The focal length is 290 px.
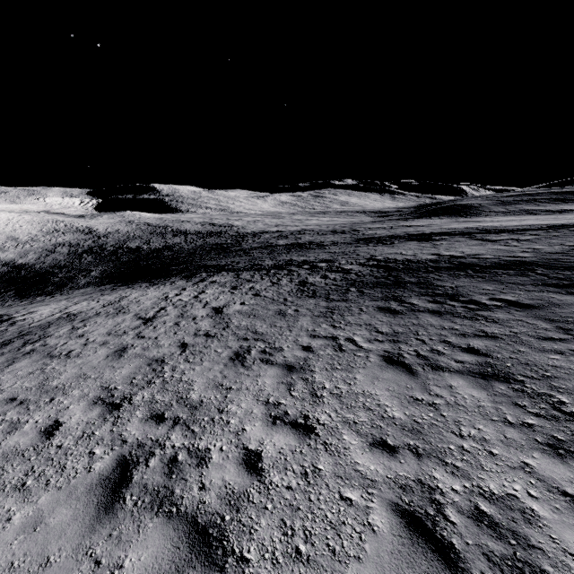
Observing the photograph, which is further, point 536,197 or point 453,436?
point 536,197

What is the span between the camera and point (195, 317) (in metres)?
12.8

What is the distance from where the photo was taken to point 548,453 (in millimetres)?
3980

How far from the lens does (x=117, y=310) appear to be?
1606cm

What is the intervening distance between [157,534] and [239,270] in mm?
24967

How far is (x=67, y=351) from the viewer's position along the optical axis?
9898 millimetres

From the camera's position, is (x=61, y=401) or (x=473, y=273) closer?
(x=61, y=401)

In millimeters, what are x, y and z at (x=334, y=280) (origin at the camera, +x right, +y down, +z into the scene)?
(2876, -403, 17203)

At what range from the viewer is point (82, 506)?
3781 mm

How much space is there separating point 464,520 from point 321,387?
3.25m

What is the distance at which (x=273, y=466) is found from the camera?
13.7 feet

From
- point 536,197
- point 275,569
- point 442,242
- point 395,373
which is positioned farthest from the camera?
point 536,197

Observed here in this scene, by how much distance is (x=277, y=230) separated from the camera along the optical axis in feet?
248

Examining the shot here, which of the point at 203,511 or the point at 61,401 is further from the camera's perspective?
the point at 61,401

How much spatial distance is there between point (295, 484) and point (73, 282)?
57.4m

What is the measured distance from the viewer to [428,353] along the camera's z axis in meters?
7.16

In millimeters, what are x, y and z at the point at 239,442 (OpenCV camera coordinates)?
(-774, 2558, 4719)

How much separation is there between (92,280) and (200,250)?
18508mm

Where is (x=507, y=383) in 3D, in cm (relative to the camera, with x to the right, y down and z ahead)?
(432, 189, 564)

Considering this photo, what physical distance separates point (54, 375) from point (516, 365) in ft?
37.8

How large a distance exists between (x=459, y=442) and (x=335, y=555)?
8.29 feet

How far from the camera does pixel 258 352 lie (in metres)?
8.31

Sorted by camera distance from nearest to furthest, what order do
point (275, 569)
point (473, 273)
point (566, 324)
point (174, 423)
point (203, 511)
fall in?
point (275, 569), point (203, 511), point (174, 423), point (566, 324), point (473, 273)
